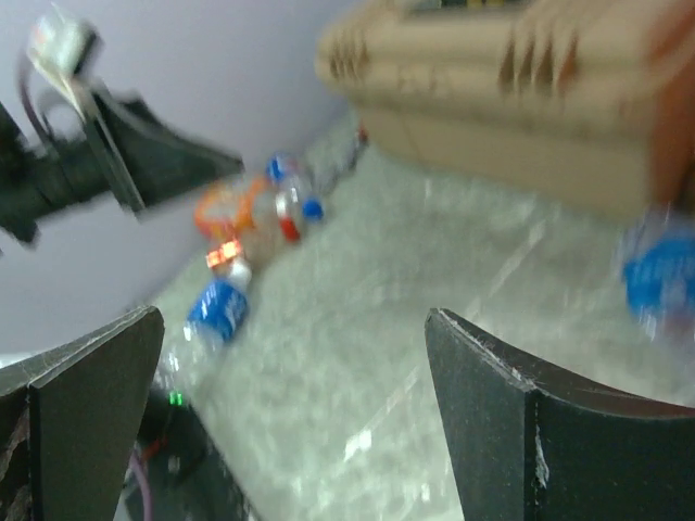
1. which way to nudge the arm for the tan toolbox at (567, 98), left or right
right
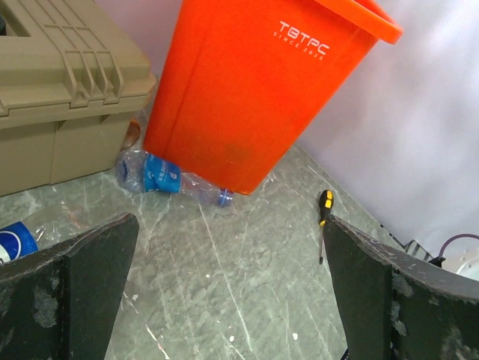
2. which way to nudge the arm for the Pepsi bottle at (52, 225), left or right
left
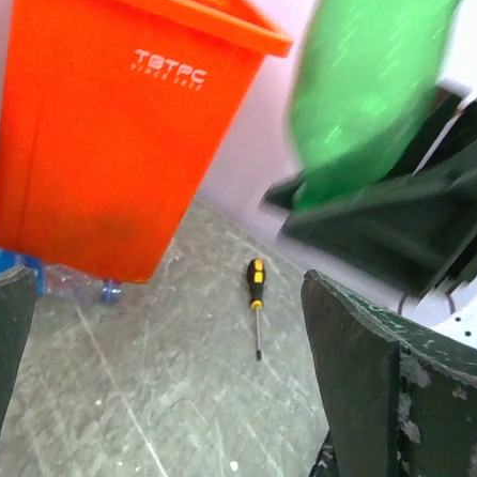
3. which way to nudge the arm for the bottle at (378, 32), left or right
right
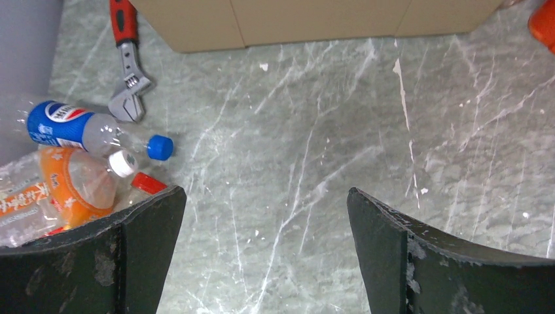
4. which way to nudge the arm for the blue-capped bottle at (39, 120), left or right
left
